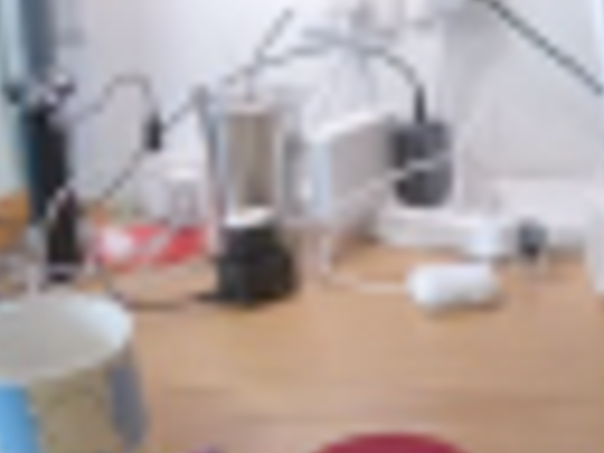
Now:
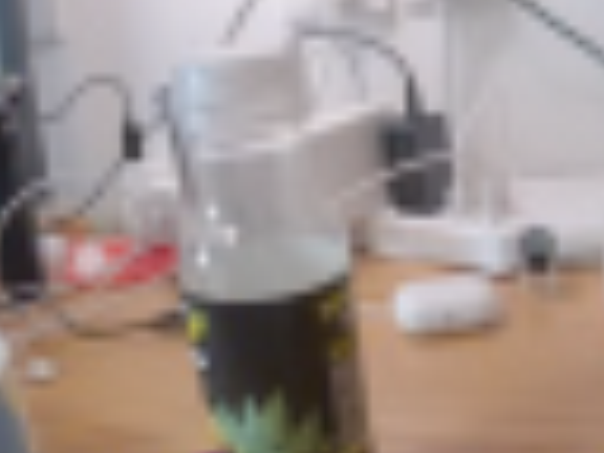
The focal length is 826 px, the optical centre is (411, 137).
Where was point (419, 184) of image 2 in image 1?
[423, 181]
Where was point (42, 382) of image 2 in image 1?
hidden
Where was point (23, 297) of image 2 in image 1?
[60, 277]
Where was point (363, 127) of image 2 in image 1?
[375, 130]
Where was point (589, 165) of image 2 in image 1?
[563, 169]
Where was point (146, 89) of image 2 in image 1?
[171, 88]
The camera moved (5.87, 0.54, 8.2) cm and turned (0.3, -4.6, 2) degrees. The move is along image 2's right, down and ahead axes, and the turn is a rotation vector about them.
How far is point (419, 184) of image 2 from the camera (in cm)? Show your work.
In image 1: (423, 181)
Lens distortion: small
Without the rotation = (423, 181) rotated by (-0.3, 4.6, -2) degrees = (491, 184)
Shift in x = 491 − 419 = 72 px
Pixels from centre = 491 − 411 = 80 px
Depth = (focal length × move right − pixels from centre × move ahead) ÷ shift = (826 × 5.87 − 80 × 8.2) ÷ 72 = (4848.62 − 656) ÷ 72 = 4192.62 ÷ 72 = 58.2 cm
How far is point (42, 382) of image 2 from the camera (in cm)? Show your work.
In image 1: hidden, so can't triangulate
Depth ≈ 42.5 cm
